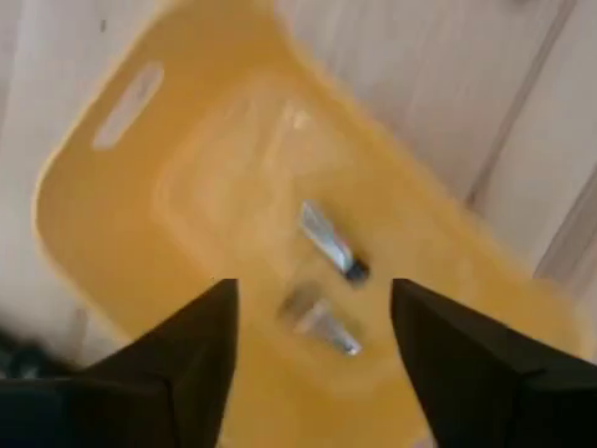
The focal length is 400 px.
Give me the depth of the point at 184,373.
around 62mm
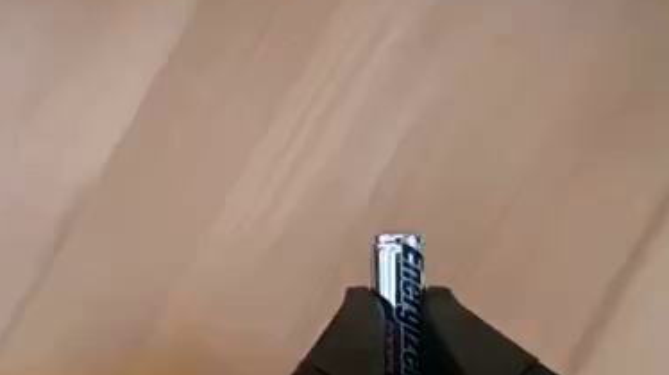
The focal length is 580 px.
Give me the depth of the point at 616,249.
around 218mm
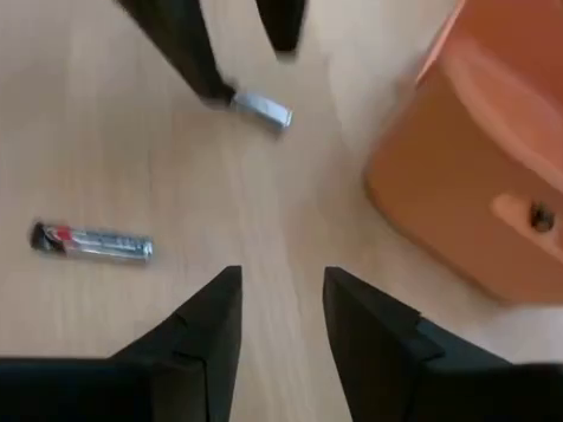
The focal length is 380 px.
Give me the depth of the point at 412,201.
around 178mm
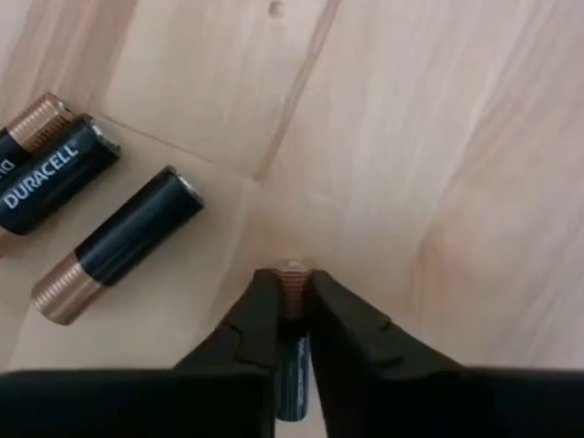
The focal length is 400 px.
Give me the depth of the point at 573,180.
around 105mm
